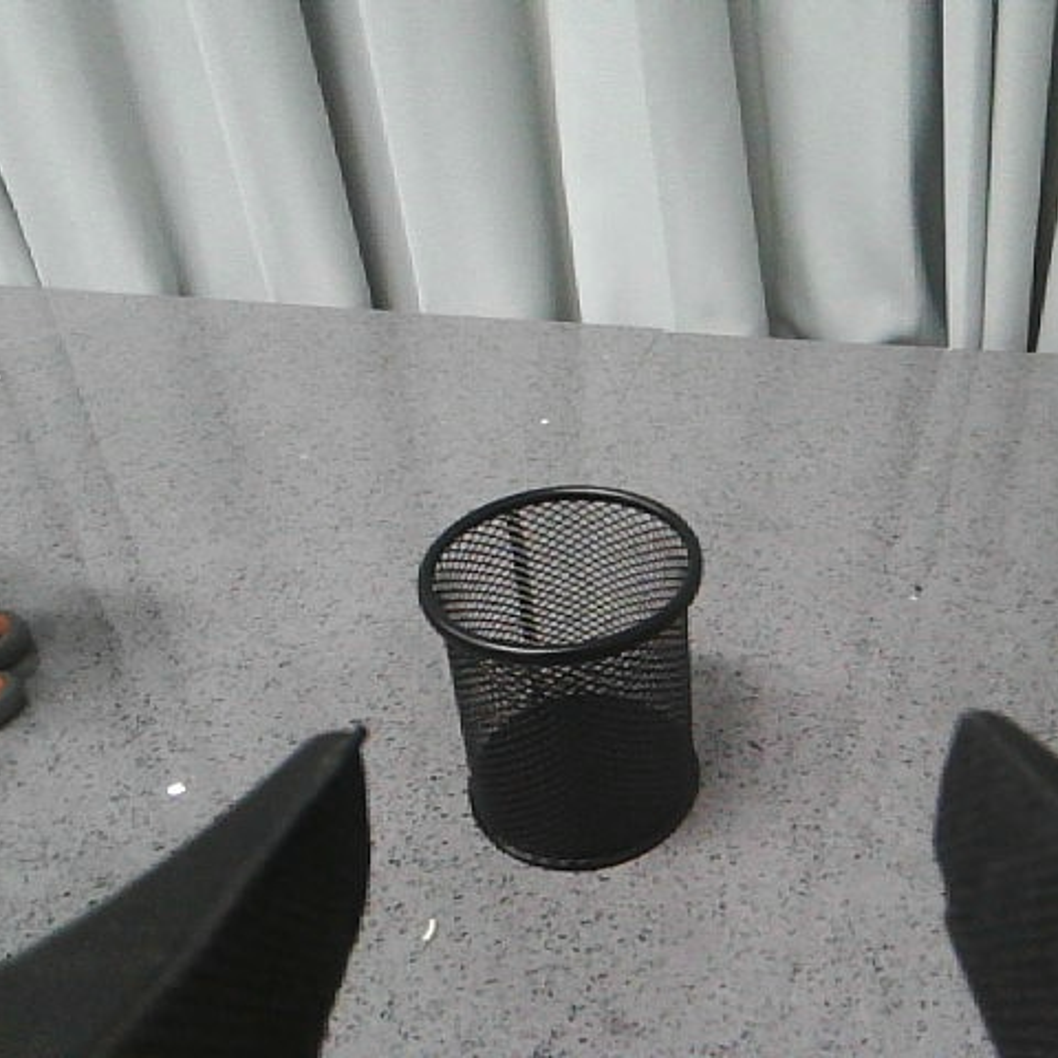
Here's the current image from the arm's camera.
Along the camera's viewing axis, the bucket is 30.9 cm out.
For the bucket, the width is 7.5 cm.
The actual length of the bucket is close to 12.7 cm.
